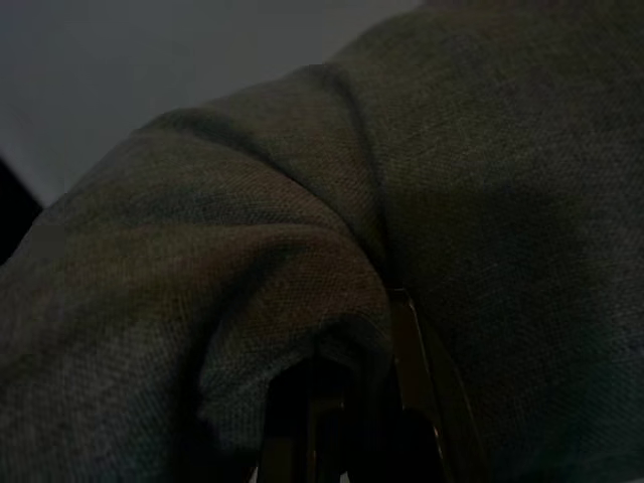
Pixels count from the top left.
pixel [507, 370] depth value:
8 cm
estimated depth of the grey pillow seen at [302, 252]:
7 cm
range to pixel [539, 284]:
8 cm
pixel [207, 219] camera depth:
8 cm
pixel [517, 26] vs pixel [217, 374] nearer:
Pixel [217, 374]
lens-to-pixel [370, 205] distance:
9 cm
